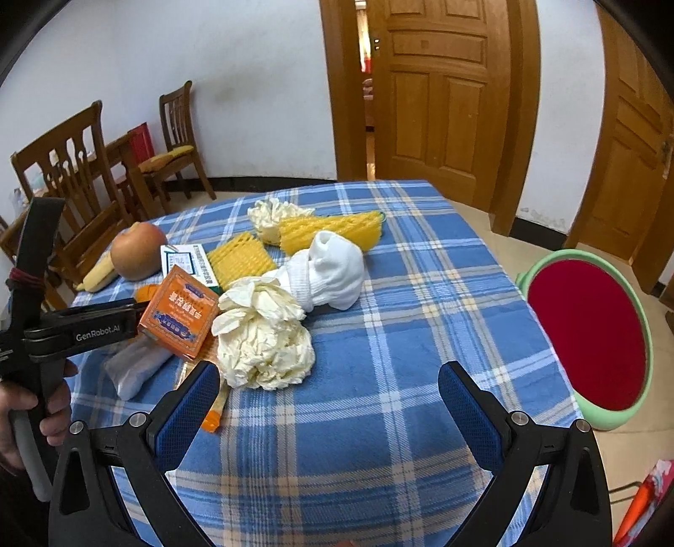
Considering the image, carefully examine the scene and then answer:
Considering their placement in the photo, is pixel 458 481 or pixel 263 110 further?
pixel 263 110

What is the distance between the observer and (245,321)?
0.147 m

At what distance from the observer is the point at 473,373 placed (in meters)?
0.157

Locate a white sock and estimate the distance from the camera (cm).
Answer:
(332, 269), 16.8 cm

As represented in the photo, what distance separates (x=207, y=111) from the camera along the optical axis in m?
1.297

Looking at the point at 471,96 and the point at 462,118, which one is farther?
the point at 462,118

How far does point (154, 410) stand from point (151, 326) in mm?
87

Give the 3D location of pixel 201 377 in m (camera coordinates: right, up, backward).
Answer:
(-0.052, -0.036, -0.092)

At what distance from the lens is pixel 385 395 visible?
155mm

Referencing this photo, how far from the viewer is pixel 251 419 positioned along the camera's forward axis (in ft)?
0.487

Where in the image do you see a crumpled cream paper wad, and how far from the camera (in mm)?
[261, 336], 145 mm

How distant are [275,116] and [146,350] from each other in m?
1.478

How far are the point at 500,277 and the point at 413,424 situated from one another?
0.168 meters

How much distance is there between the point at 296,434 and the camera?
141 mm

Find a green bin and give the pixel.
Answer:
(598,414)

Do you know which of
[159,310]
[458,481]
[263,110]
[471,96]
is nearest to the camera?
[458,481]

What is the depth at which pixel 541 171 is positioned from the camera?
2.719 ft

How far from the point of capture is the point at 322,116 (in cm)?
113.6

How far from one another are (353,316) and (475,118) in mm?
1420

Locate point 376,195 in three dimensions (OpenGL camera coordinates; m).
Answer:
(0.064, 0.129, -0.345)
